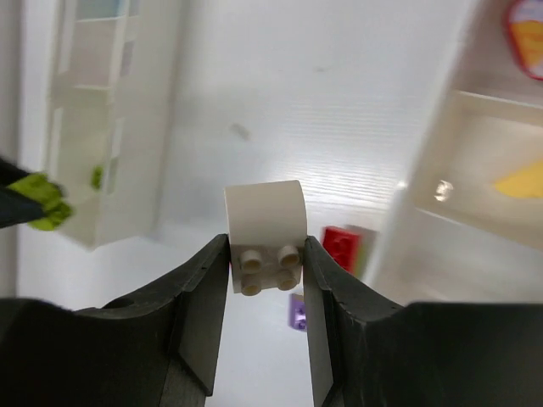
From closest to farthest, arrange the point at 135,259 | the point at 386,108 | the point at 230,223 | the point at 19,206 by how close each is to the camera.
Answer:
the point at 230,223, the point at 19,206, the point at 386,108, the point at 135,259

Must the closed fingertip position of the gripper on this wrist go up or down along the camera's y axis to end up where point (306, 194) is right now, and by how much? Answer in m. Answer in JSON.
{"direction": "up", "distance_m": 0.026}

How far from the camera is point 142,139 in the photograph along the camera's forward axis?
42.2 cm

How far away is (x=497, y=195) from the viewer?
27.3 cm

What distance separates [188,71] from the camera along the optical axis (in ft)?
1.441

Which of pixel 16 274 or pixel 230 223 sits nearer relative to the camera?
pixel 230 223

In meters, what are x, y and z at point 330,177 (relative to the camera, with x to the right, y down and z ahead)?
(0.053, -0.024, 0.346)

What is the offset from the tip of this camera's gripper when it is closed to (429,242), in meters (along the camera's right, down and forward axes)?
(0.142, 0.018, 0.149)

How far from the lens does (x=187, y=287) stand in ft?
0.286

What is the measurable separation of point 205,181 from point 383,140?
22.6 cm

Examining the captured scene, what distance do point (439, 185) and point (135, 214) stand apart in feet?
1.188

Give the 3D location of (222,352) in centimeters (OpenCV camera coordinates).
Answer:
(-7.2, 19.3, 42.2)

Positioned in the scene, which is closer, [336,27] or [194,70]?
[336,27]

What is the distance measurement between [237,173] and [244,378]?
0.252m

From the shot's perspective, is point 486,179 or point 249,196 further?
point 486,179

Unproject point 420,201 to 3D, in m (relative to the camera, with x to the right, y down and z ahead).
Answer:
(0.129, 0.000, 0.303)

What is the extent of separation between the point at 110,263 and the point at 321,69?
0.435 metres

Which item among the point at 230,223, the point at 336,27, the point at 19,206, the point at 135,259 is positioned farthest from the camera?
the point at 135,259

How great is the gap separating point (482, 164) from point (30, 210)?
0.373m

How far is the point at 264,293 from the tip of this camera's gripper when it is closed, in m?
0.256

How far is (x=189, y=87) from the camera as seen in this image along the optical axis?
43.9 cm

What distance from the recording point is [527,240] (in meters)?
0.263

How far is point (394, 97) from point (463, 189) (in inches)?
4.13

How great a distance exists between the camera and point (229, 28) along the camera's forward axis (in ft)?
1.328

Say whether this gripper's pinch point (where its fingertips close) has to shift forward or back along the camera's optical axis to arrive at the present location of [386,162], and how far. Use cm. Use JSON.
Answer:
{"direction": "forward", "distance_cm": 16.8}

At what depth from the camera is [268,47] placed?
0.379 meters

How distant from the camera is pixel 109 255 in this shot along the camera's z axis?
531 millimetres
